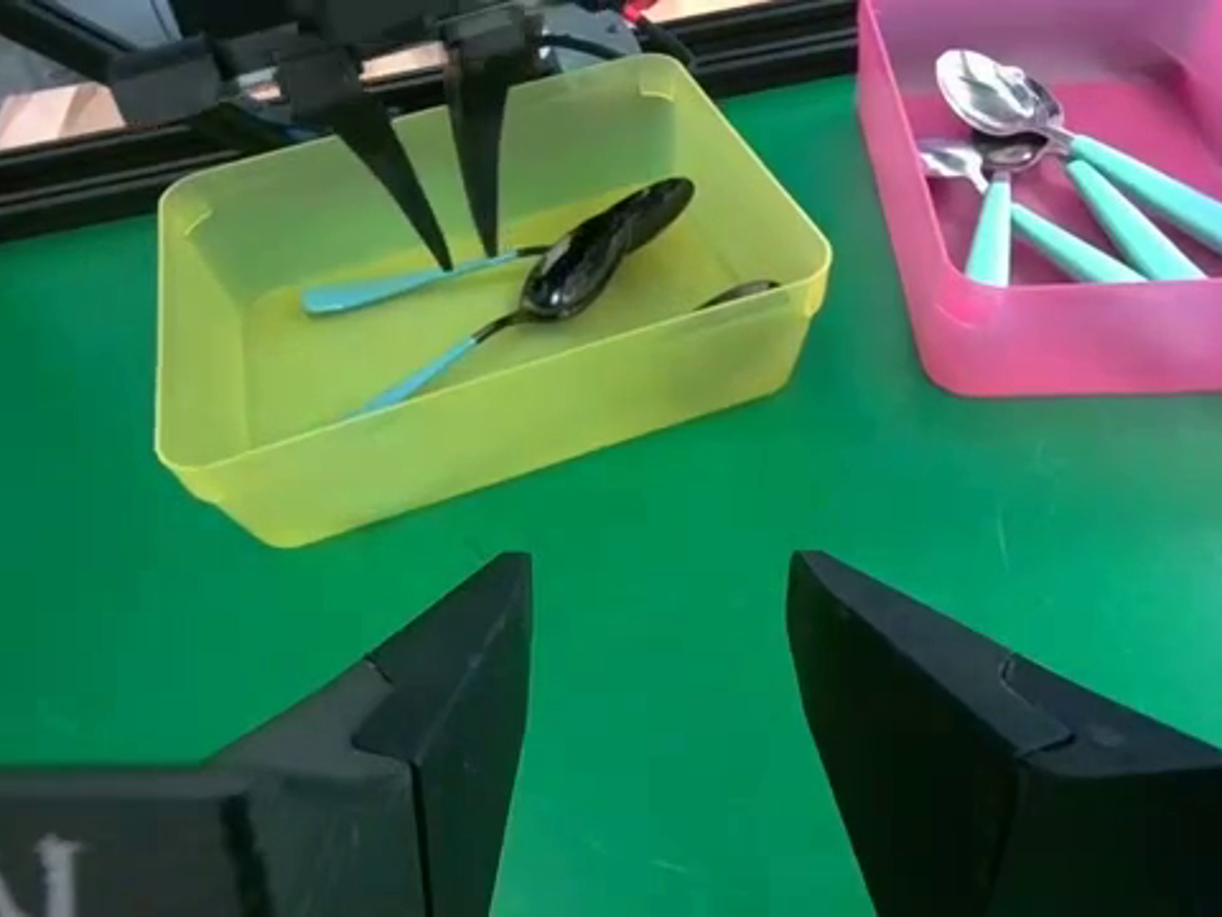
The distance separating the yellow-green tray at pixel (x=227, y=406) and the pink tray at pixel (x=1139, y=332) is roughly 14 in.
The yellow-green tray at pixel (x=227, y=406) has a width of 10 in.
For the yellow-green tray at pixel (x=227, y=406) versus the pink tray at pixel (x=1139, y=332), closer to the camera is the pink tray.
